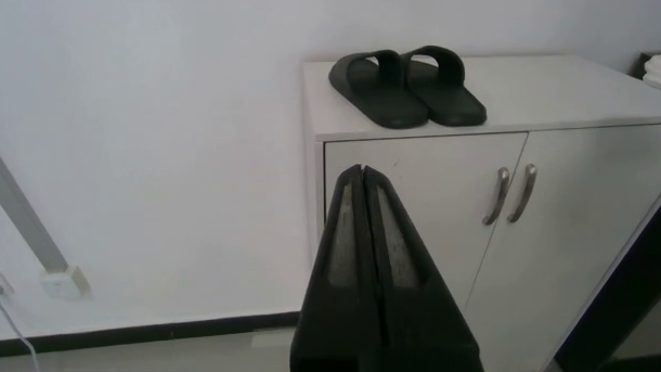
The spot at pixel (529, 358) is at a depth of 612 millimetres.
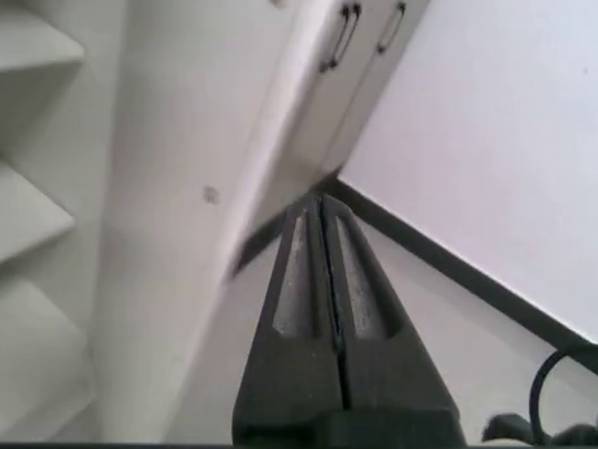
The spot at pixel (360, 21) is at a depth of 617 millimetres.
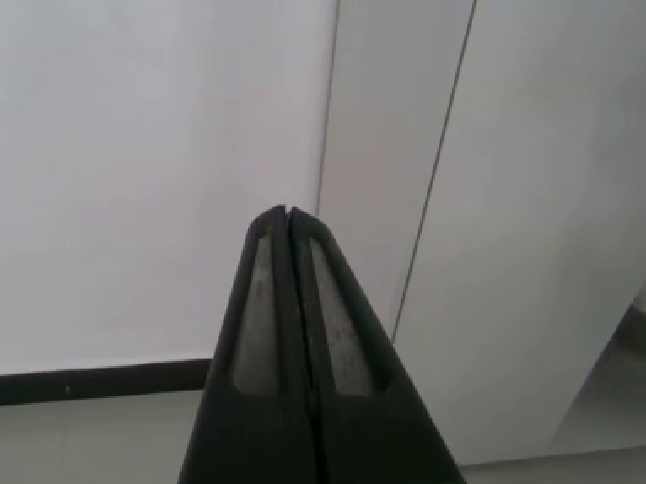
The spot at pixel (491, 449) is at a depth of 577 millimetres.
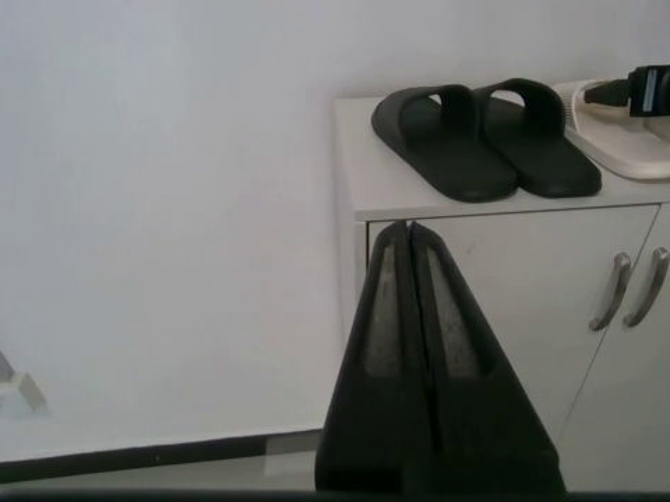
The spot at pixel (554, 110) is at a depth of 327 millimetres.
